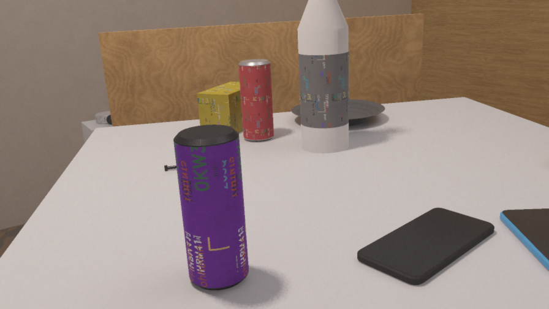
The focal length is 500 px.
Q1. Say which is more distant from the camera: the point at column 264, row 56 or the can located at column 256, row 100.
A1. The point at column 264, row 56

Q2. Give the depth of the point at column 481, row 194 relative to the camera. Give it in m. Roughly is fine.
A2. 0.59m

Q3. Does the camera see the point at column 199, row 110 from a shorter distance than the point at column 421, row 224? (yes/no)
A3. No

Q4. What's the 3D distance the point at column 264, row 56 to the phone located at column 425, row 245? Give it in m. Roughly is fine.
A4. 0.87m

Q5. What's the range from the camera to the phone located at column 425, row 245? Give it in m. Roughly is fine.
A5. 0.46m

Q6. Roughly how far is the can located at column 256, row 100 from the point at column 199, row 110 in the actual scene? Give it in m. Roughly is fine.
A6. 0.13m

